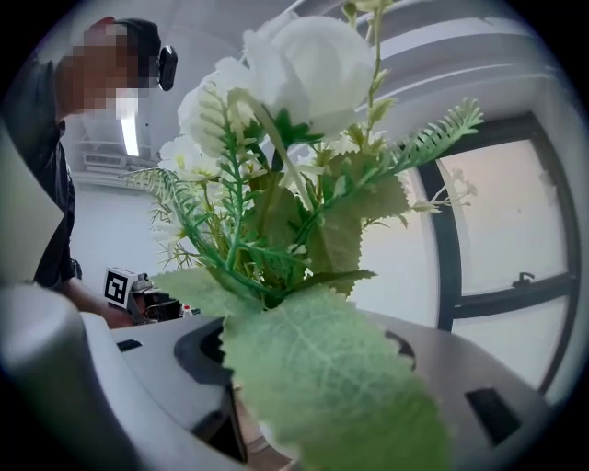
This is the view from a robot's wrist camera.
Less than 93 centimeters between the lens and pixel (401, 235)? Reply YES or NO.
YES

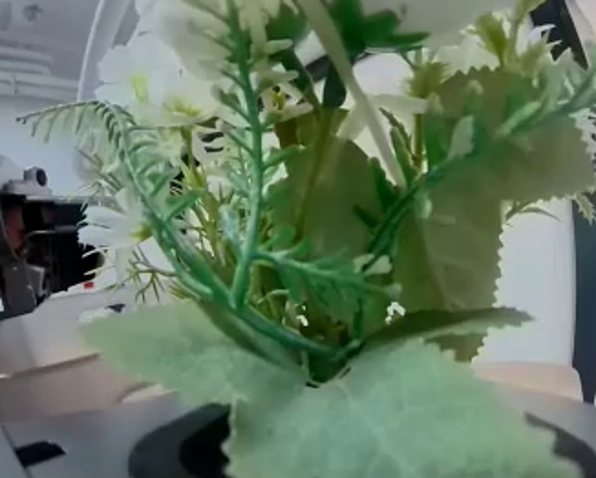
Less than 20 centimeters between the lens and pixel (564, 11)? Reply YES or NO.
NO

